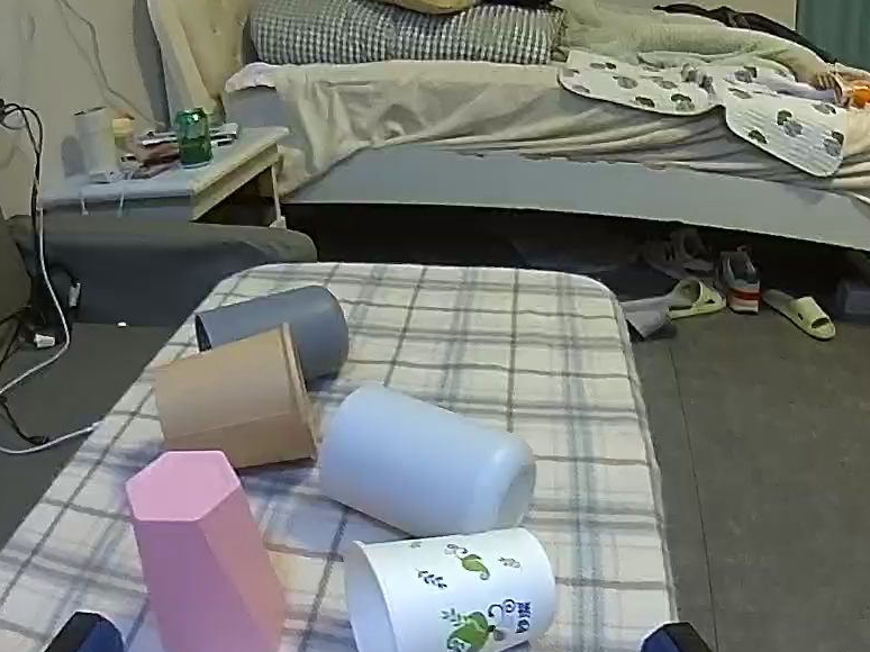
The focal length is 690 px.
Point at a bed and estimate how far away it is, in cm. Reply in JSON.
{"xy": [610, 127], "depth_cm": 145.4}
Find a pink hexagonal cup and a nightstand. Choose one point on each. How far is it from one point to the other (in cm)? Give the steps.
Pink hexagonal cup: pixel (208, 566), depth ≈ 28.6 cm
Nightstand: pixel (172, 183), depth ≈ 121.6 cm
Gap in the image plane ≈ 62.0 cm
Depth gap = 121.6 − 28.6 = 93.0 cm
Total distance = √(gap in the image plane² + depth gap²) = √(62.0² + 93.0²) = 111.8 cm
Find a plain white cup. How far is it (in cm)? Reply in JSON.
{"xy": [425, 459], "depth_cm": 35.1}
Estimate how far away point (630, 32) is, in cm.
177.2
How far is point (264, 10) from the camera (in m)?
1.707
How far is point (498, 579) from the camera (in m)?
0.290
